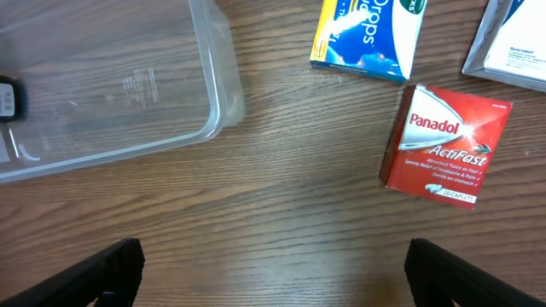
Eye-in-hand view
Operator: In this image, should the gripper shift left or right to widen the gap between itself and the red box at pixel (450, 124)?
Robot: left
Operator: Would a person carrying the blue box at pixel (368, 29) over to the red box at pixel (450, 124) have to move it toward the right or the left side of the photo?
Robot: right
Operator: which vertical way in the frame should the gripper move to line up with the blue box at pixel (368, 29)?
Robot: up
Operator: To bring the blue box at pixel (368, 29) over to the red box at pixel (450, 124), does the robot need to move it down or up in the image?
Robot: down
